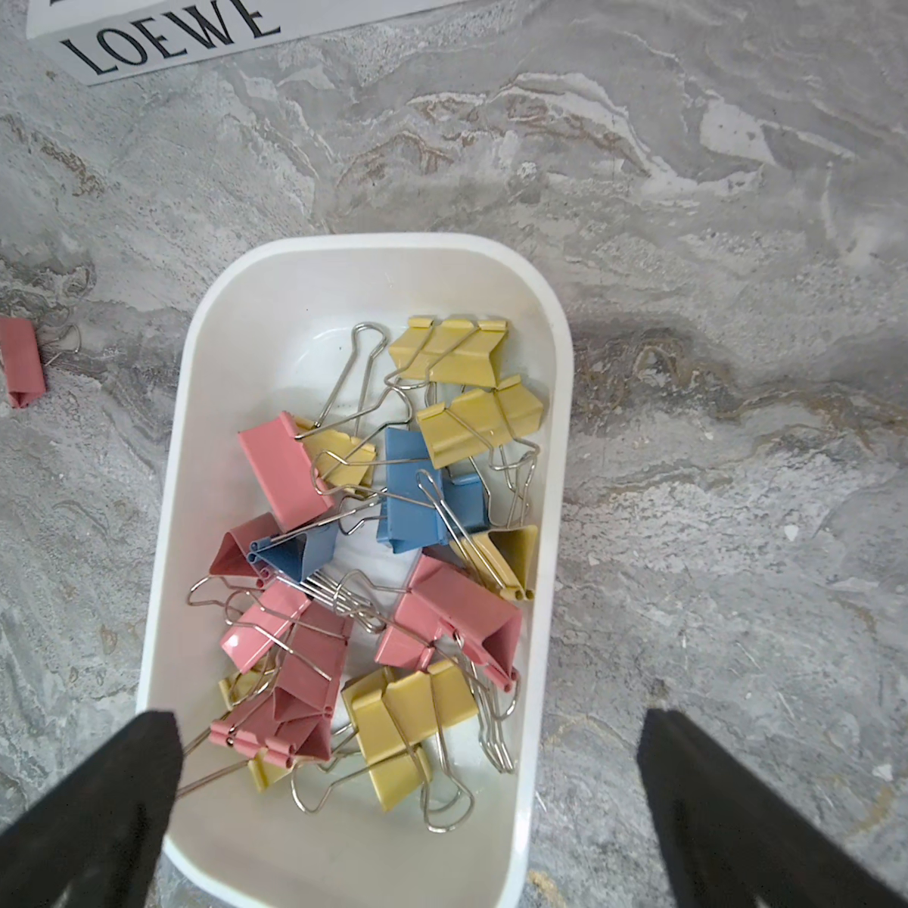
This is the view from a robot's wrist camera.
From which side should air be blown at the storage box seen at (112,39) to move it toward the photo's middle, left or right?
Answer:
Left
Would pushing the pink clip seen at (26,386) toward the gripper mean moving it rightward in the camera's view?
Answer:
Yes
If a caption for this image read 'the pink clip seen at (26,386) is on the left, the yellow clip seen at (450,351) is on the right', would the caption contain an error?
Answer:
No
